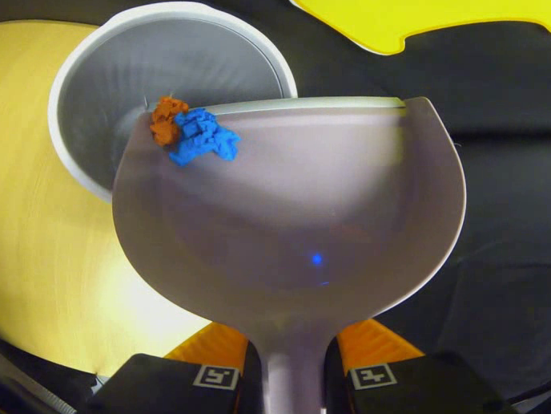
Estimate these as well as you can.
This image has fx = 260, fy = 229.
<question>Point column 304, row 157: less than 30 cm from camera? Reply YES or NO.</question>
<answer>YES</answer>
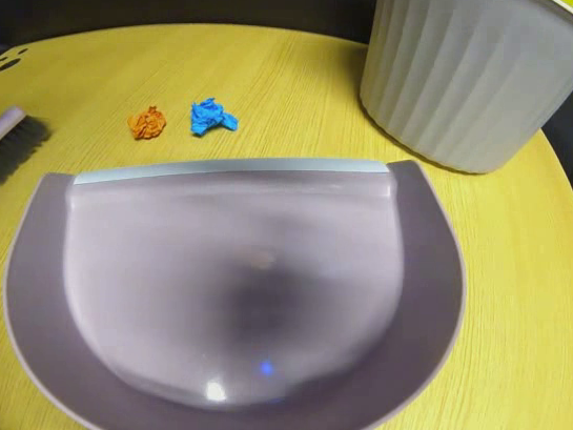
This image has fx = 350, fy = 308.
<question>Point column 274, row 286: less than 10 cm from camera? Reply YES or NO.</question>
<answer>NO</answer>
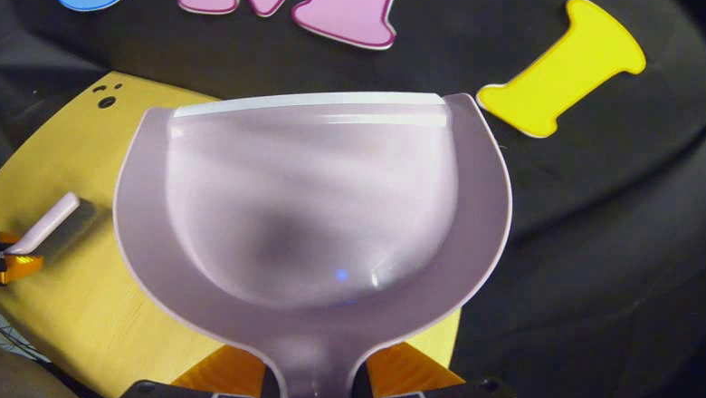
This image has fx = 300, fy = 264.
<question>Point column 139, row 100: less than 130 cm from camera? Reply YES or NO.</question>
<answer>YES</answer>
